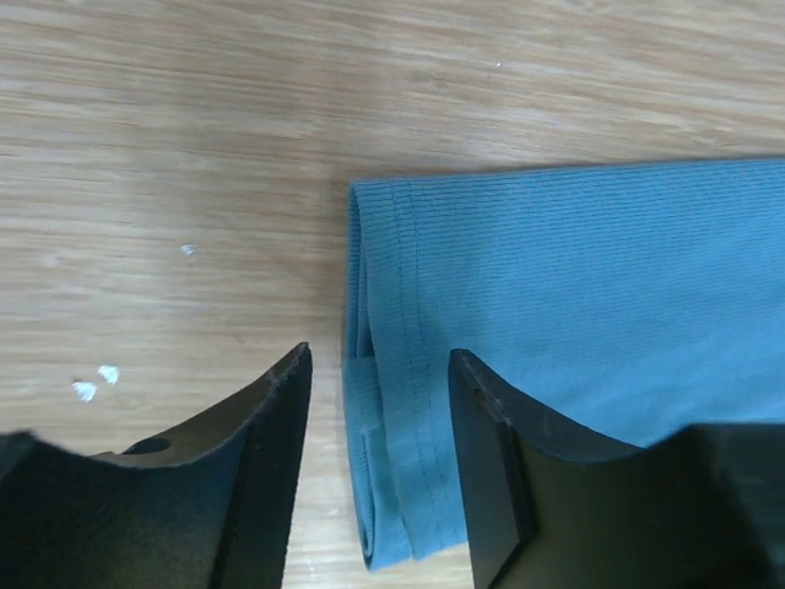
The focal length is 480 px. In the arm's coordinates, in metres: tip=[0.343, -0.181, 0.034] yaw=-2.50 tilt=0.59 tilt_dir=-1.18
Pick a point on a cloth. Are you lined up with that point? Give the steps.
Cloth: at (617, 288)
Spot straight below the gripper: (379, 346)
Offset right in the image ≈ 0.086 m
Offset up in the image ≈ 0.015 m
Image right, in the arm's axes = (cos(yaw), sin(yaw)) = (cos(-2.50), sin(-2.50)) = (-0.801, -0.598)
Image up, in the arm's axes = (-sin(yaw), cos(yaw)) = (0.598, -0.801)
Move = offset right × image right + offset up × image up = 0.086 × (-0.801, -0.598) + 0.015 × (0.598, -0.801) = (-0.060, -0.063) m
Target = tip + move = (0.343, -0.181) + (-0.060, -0.063) = (0.283, -0.244) m
Distance to move = √((-0.060)² + (-0.063)²) = 0.087 m
Lined up (within 0.02 m)? 0.087 ≥ 0.02, so no
